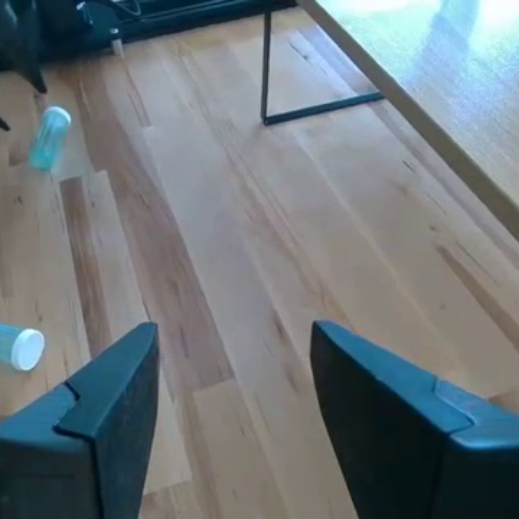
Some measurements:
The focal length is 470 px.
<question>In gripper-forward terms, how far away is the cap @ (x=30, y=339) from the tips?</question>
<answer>17.1 cm</answer>
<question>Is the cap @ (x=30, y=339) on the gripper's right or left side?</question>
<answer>left</answer>
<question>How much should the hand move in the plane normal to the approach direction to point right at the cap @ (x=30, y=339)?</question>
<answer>left by 12.1 cm / down by 10.0 cm</answer>
